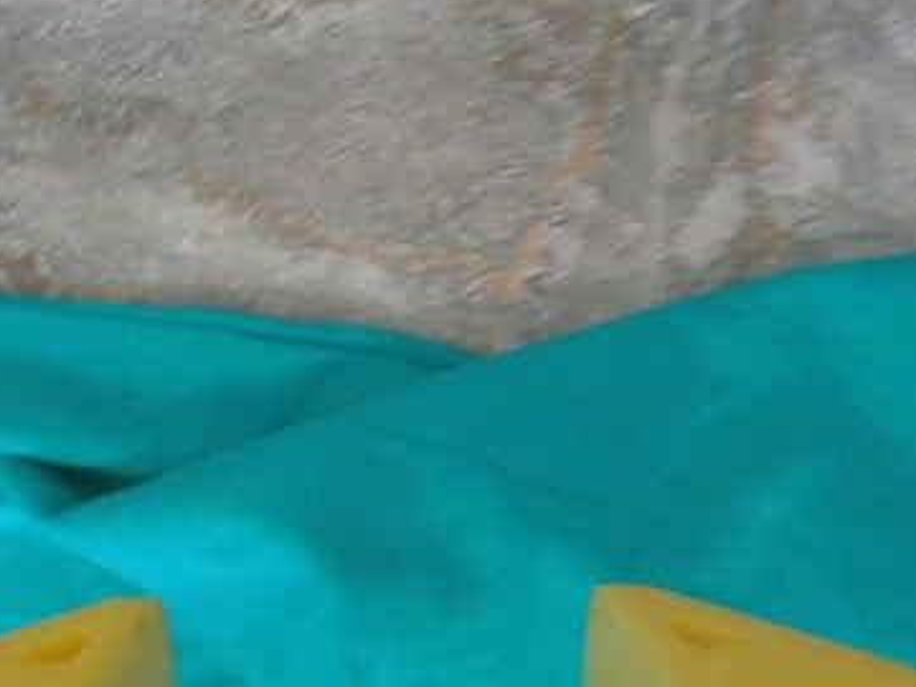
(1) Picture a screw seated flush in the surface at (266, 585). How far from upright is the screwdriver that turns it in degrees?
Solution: 20°
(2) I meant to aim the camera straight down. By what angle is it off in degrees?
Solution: 18°
